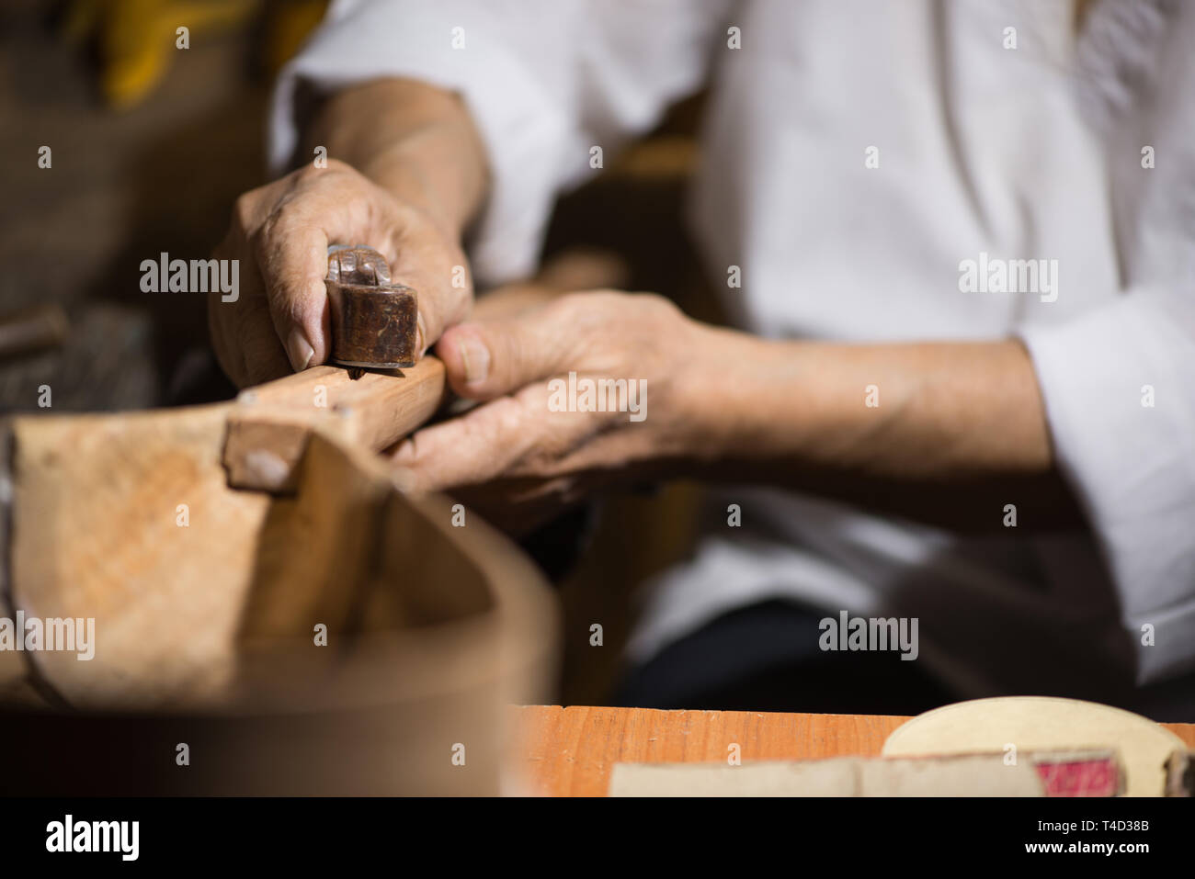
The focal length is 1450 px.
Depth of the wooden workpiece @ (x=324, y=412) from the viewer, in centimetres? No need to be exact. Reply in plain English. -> The estimated depth of the wooden workpiece @ (x=324, y=412) from the camera is 67 centimetres.
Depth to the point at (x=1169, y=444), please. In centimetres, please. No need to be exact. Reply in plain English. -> The camera sees the point at (x=1169, y=444) at a depth of 92 centimetres.
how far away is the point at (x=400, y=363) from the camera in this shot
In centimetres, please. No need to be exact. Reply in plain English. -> The camera sees the point at (x=400, y=363) at a depth of 77 centimetres.
